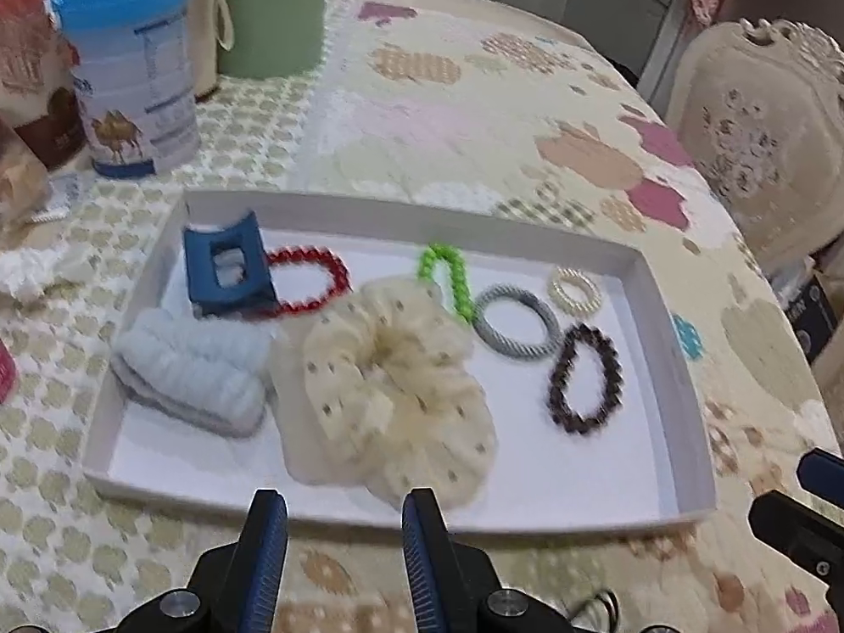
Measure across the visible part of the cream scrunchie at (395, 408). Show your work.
Physical span ~ 8.6 cm
Opposite edges: (309, 416), (475, 380)
Span in pixels = sqrt((475 - 309)**2 + (416 - 380)**2) = 170 px
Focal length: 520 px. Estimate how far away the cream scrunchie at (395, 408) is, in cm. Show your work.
Distance from the camera = focal length * physical span / span in pixels = 520 * 8.6 / 170 = 26.3 cm
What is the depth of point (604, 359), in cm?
31.1
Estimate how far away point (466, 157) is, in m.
0.43
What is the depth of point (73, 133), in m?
0.39
